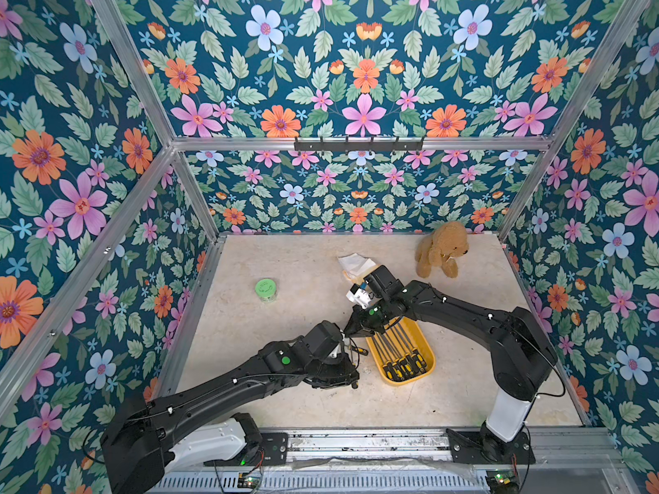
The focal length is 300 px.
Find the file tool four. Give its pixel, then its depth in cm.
(405, 363), 86.9 cm
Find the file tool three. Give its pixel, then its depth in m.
(404, 357), 0.897 m
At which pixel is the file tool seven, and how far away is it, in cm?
(388, 364), 87.7 cm
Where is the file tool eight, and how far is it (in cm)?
(364, 352), 90.0 cm
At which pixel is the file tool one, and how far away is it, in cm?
(419, 359), 88.5 cm
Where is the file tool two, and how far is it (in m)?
(413, 360), 0.885 m
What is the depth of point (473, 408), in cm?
82.2
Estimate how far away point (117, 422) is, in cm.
43.0
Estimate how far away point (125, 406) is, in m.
0.425
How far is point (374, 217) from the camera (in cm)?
120.8
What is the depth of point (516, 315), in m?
0.507
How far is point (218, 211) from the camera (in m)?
1.187
